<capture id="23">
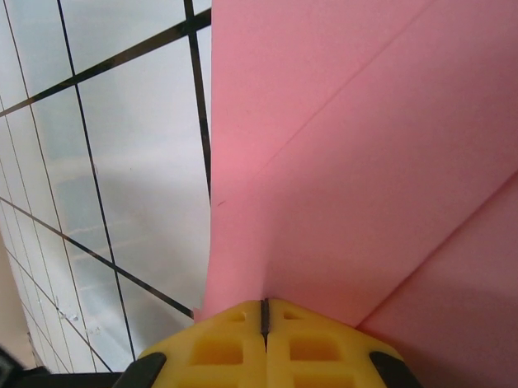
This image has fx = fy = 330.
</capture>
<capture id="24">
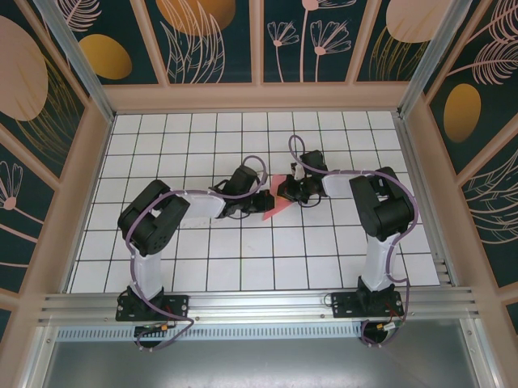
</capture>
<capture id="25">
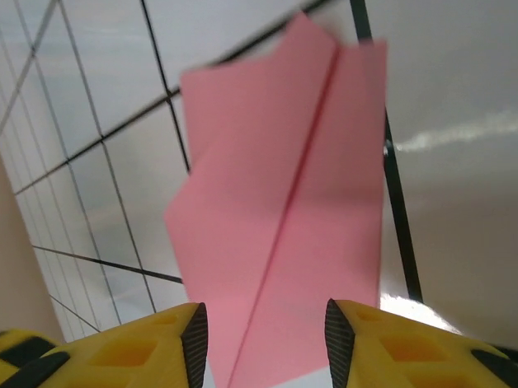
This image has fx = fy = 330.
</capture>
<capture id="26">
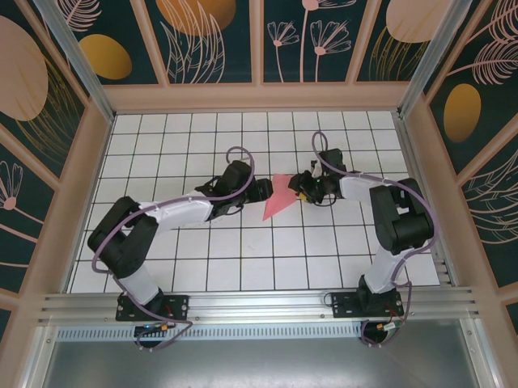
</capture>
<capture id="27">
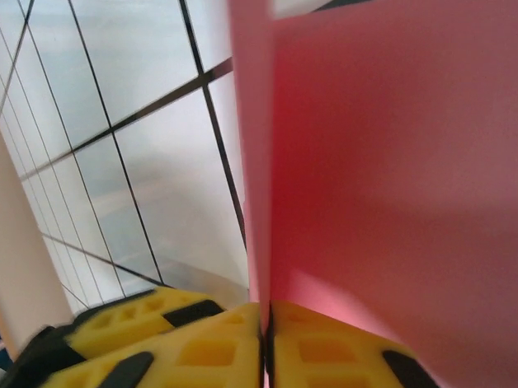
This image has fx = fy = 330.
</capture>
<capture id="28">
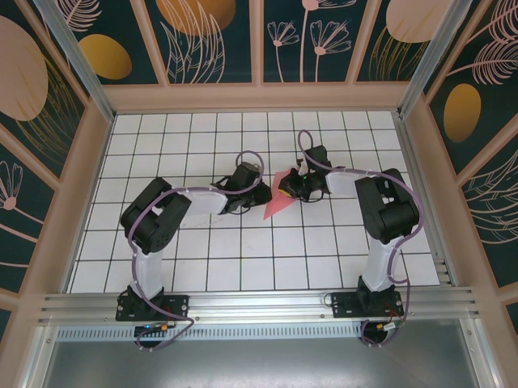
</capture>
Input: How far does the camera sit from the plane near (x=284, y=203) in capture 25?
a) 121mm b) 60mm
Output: a) 121mm
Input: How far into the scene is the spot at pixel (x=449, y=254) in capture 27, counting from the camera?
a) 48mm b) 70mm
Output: b) 70mm
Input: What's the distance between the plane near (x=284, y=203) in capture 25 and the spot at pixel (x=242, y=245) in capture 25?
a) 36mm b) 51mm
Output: a) 36mm
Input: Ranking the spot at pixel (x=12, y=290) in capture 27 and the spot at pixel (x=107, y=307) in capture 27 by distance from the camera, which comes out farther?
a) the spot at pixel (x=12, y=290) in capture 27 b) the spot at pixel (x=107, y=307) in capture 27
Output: a) the spot at pixel (x=12, y=290) in capture 27
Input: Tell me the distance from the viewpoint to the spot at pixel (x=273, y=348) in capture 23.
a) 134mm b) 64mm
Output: b) 64mm
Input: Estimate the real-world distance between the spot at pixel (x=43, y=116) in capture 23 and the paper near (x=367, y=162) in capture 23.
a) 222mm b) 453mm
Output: a) 222mm
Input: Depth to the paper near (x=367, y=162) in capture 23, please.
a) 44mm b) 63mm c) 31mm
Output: b) 63mm
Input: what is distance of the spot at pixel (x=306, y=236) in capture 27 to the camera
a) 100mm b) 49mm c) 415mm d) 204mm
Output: a) 100mm
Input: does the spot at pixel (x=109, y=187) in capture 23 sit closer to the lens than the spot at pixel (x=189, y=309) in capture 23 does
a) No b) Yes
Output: a) No
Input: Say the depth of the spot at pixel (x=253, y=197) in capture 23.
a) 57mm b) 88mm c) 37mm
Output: b) 88mm
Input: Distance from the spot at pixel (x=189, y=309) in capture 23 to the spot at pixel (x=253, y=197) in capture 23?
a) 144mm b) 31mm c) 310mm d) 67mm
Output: d) 67mm
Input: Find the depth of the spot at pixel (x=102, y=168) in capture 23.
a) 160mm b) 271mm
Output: a) 160mm
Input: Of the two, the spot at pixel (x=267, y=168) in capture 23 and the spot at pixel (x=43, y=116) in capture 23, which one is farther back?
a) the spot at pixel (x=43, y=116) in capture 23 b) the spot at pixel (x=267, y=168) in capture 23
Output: a) the spot at pixel (x=43, y=116) in capture 23
